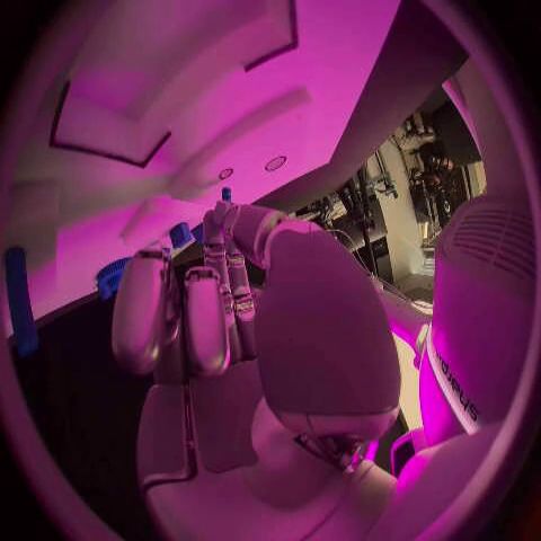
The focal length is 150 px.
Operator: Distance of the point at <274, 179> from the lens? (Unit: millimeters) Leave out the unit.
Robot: 182
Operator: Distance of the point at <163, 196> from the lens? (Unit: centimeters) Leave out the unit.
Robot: 9.4
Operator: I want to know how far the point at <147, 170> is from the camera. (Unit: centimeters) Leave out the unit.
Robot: 6.3
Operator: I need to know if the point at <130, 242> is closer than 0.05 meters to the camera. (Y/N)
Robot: N.
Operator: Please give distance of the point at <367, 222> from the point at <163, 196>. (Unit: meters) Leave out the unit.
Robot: 0.656
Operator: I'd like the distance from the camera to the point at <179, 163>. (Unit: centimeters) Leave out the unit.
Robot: 7.7
